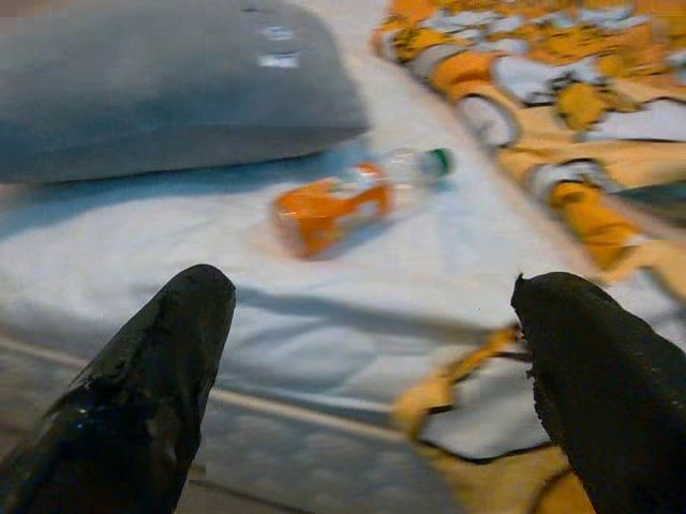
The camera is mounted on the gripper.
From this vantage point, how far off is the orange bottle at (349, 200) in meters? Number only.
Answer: 0.374
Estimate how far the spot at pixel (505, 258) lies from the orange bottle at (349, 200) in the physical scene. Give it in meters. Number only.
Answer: 0.142
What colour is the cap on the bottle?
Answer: The cap is green.
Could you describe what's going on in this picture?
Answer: Two dark gripper fingers reach in over what looks like a bed with a pale sheet. A plastic bottle lies on its side between a grey pillow and a bunched-up, cartoon-patterned blanket. The picture is somewhat blurry.
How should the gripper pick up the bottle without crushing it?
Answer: Close the fingers gently across the middle of its body, since thin plastic can buckle if squeezed hard.
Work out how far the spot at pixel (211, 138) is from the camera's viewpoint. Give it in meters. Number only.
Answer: 0.426
